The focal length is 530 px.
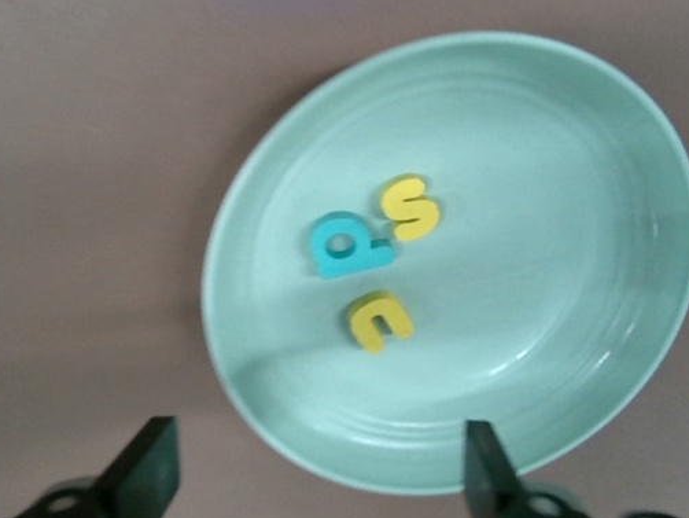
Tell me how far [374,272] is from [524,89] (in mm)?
92

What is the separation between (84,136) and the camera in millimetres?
194

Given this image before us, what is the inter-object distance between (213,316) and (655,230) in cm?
18.2

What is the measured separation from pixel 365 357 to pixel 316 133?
10.4 centimetres

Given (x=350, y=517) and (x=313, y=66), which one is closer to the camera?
(x=313, y=66)

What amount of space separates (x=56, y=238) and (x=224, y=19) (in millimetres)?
106

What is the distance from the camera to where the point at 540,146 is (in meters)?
0.205

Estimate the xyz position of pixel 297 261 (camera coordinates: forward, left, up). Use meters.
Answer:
(0.215, 0.019, -0.001)

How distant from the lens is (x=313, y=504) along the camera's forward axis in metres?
0.280

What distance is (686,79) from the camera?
0.207 metres

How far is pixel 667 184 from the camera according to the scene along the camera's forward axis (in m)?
0.203

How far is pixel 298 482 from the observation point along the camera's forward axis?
272 millimetres

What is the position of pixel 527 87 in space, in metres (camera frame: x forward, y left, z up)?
(0.190, -0.067, 0.063)

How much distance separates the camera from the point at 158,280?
220 millimetres

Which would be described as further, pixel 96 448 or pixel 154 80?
pixel 96 448

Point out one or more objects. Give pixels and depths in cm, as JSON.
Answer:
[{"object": "green plate", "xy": [604, 323], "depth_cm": 23.9}]

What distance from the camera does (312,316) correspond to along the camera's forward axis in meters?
0.227

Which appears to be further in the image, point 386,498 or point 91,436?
point 386,498
